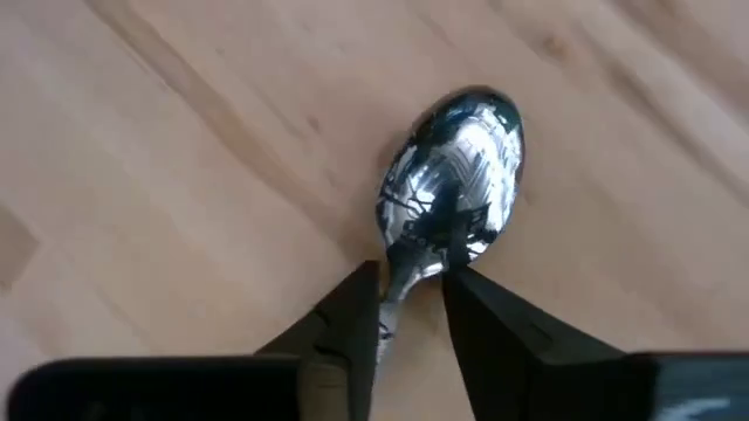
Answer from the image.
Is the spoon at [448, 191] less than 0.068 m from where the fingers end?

yes

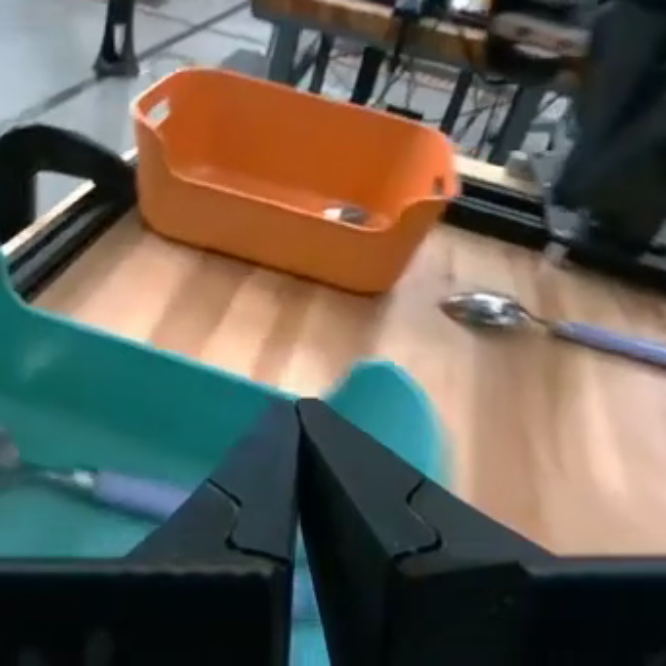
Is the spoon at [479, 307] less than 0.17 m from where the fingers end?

no

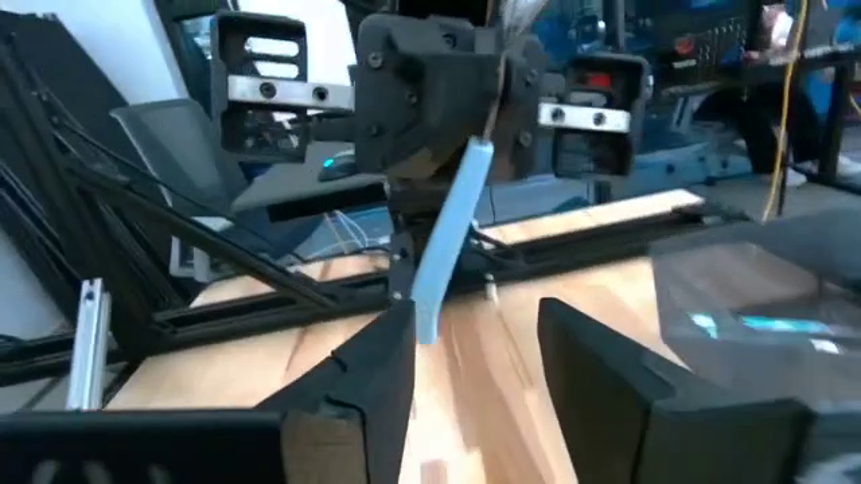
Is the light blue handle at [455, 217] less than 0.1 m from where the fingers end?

yes

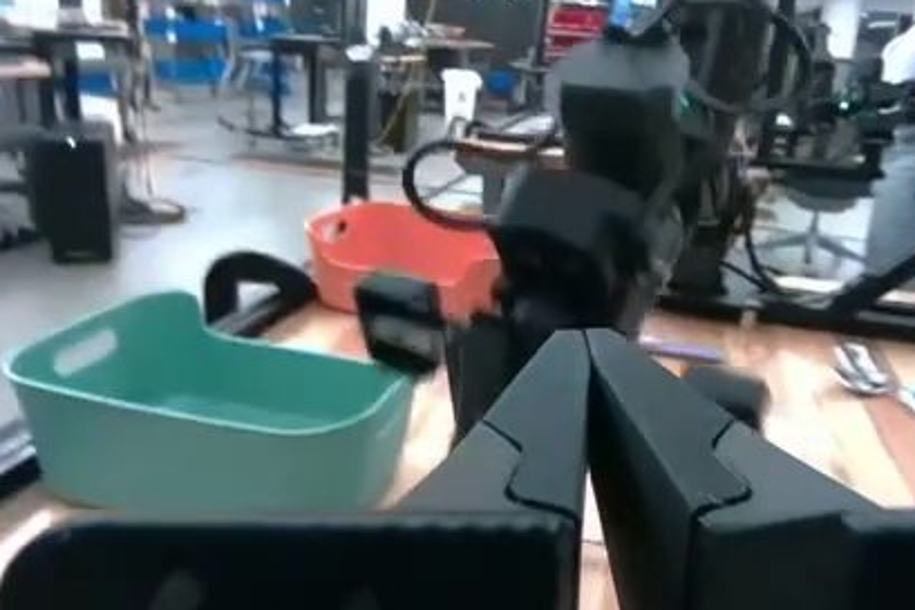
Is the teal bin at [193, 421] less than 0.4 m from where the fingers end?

yes

